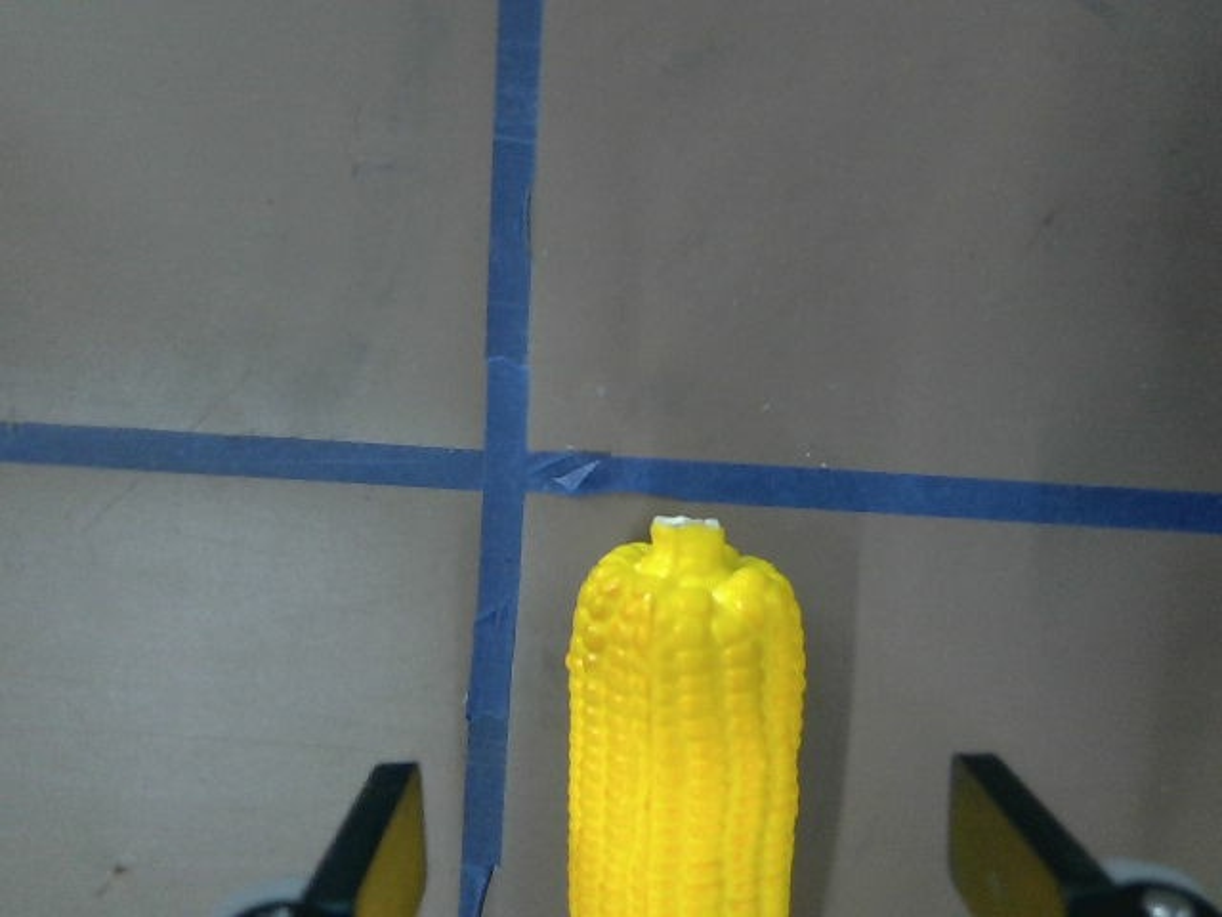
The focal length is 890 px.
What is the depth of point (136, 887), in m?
0.23
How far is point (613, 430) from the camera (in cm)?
20.9
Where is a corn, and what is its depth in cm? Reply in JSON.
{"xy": [684, 660], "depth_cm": 16.9}
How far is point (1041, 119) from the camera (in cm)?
20.0
